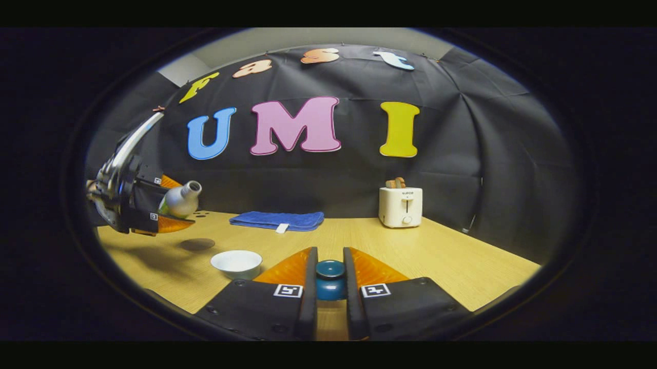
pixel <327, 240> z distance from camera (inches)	16.7
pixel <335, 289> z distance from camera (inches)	3.6
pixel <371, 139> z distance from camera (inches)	23.4
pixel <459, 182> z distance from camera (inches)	21.0
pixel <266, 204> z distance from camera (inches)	26.8
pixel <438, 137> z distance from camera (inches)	21.2
